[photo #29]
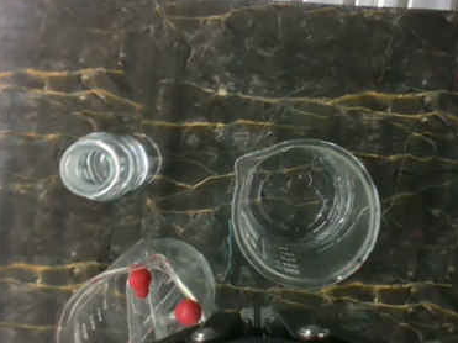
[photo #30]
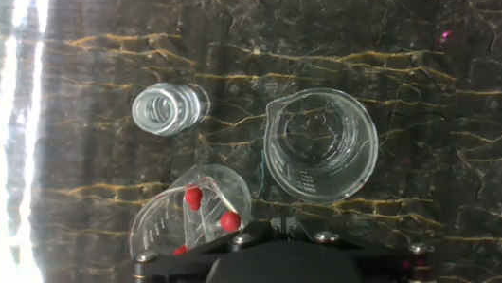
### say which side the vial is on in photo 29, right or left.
left

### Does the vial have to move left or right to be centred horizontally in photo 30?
right

